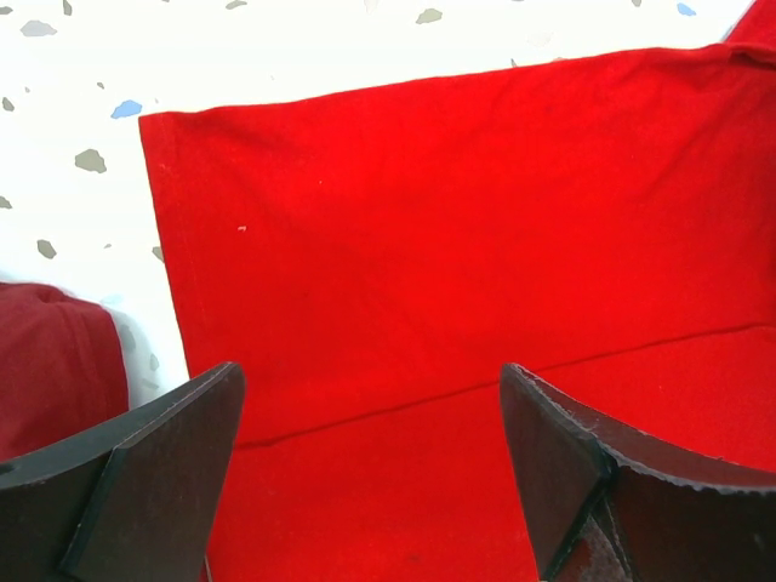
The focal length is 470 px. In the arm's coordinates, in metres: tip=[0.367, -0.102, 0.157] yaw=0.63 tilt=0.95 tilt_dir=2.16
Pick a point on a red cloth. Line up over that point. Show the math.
Red cloth: at (564, 218)
Where the gripper would land: (363, 360)
Error right in the image ≈ 0.130 m
Error up in the image ≈ 0.092 m
Image right, in the arm's axes = (cos(yaw), sin(yaw)) = (cos(0.63), sin(0.63)) = (0.808, 0.589)
Image up, in the arm's axes = (-sin(yaw), cos(yaw)) = (-0.589, 0.808)
Move = error right · image right + error up · image up = 0.130 · (0.808, 0.589) + 0.092 · (-0.589, 0.808) = (0.051, 0.151) m
Goal = tip + move = (0.367, -0.102) + (0.051, 0.151) = (0.418, 0.049) m
Distance to move = √(0.051² + 0.151²) = 0.159 m
Lined up before moving (within 0.02 m)? 0.159 ≥ 0.02, so no
